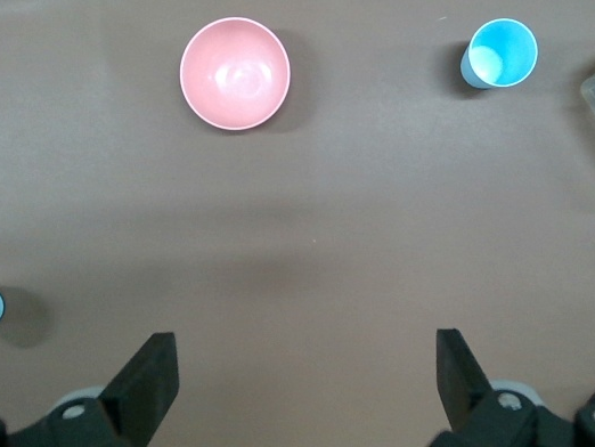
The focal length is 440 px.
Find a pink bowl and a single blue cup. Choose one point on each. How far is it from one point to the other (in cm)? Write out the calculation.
Pink bowl: pixel (235, 73), depth ~ 57.0 cm
Single blue cup: pixel (500, 54), depth ~ 55.7 cm
Gap across the image ~ 34.0 cm
Depth gap = 57.0 - 55.7 = 1.3 cm
Straight-line distance = sqrt(gap across the image**2 + depth gap**2) = sqrt(34.0**2 + 1.3**2) = 34.0 cm
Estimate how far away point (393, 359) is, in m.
0.593
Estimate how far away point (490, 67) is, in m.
0.562
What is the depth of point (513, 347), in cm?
58.6
